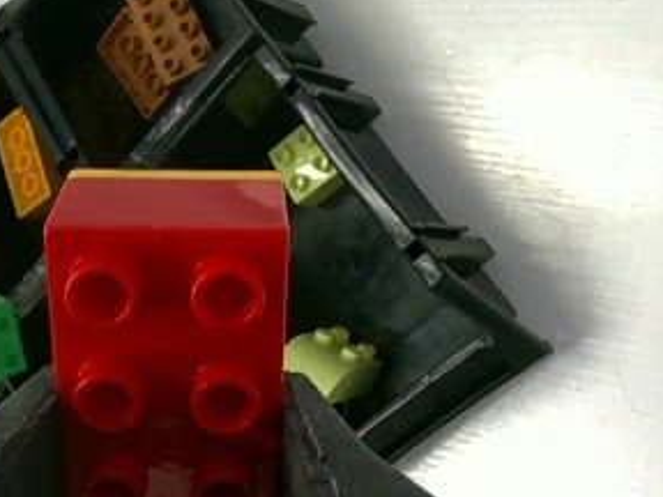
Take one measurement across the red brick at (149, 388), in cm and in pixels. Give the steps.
Actual span ≈ 3.3 cm
Endpoints: (56, 388), (282, 388)
Span in the image = 282 − 56 = 226 px
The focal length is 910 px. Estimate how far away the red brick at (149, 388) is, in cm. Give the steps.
Depth = focal length × actual span / span in the image = 910 × 3.3 / 226 = 13.3 cm
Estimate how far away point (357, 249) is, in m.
0.446
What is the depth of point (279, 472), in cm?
13.3
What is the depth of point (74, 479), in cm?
13.7
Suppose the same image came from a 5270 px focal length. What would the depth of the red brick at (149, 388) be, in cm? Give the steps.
Depth = focal length × actual span / span in the image = 5270 × 3.3 / 226 = 77.0 cm
